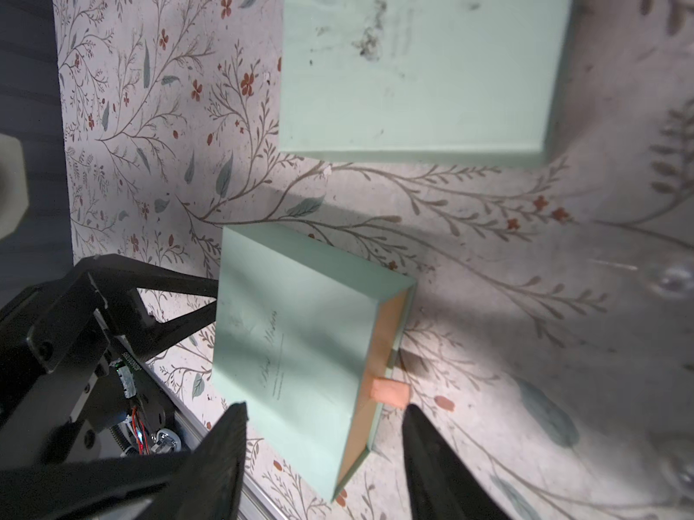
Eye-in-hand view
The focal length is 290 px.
> How far does point (289, 457) lie from the point of view of this shot in centimetres? Format: JSON
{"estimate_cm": 12.9}
> Tell me how far it is between point (653, 371) and point (427, 501). Use centimetres. Format: JSON
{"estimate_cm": 7.7}
> Tell me how far it is between point (5, 219) and point (570, 160). Use centimetres. Format: JSON
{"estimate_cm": 18.5}
> please estimate depth for point (5, 219)
Use centimetres. Format: JSON
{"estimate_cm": 8.8}
> Say which is more distant from the camera: point (427, 501) or point (595, 436). Format: JSON
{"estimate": "point (595, 436)"}
> Point (653, 371) is how far from the camera in centimetres? Format: JSON
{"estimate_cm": 9.4}
